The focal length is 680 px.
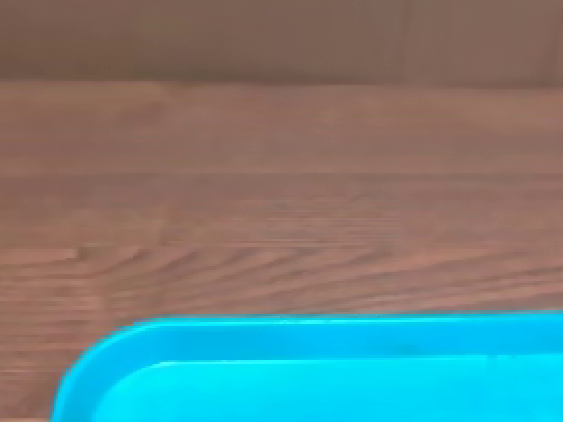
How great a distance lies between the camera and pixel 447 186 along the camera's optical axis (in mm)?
474

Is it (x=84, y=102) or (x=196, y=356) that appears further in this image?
(x=84, y=102)

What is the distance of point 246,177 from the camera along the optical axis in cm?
47.3

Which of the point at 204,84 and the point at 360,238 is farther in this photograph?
the point at 204,84

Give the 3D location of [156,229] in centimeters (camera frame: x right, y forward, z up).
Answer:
(-7.7, 41.6, -1.1)

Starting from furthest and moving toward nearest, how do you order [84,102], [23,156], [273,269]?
[84,102] > [23,156] > [273,269]

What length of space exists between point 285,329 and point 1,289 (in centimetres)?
15.9

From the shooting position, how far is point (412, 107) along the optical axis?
58.1 centimetres

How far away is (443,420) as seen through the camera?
0.998 ft

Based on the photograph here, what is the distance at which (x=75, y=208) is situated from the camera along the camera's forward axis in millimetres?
432

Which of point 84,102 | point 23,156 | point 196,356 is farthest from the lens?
point 84,102

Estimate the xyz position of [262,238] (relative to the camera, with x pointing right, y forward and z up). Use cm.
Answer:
(-1.2, 41.5, -1.6)

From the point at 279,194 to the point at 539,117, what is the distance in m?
0.260

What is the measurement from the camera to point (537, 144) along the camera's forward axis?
21.05 inches

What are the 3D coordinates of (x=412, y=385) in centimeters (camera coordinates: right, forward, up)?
(6.1, 32.0, -8.1)

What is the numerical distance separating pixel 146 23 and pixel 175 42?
30mm

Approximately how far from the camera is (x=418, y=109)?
1.893 feet

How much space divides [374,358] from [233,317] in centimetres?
7.2

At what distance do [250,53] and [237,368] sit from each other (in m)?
0.346

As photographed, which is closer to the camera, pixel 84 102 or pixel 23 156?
pixel 23 156

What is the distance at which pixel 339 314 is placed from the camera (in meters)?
0.362

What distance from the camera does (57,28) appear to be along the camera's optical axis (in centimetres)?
57.3

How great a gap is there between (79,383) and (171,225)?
0.474ft
